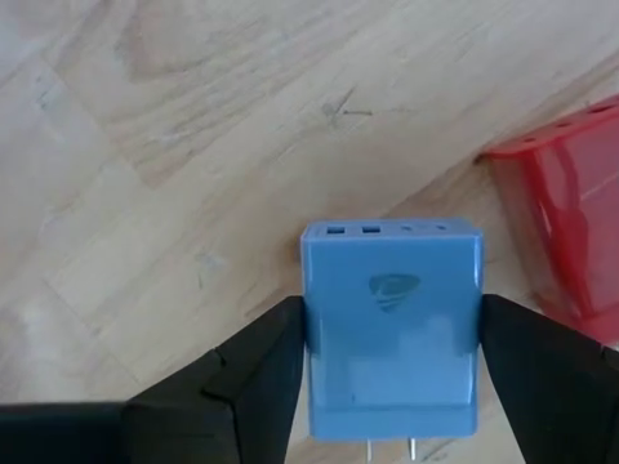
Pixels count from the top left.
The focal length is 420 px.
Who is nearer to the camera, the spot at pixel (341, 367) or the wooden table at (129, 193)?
the spot at pixel (341, 367)
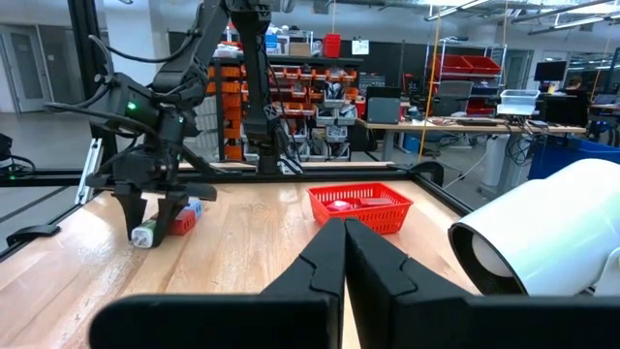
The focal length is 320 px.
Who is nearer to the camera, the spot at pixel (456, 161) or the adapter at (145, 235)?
the adapter at (145, 235)
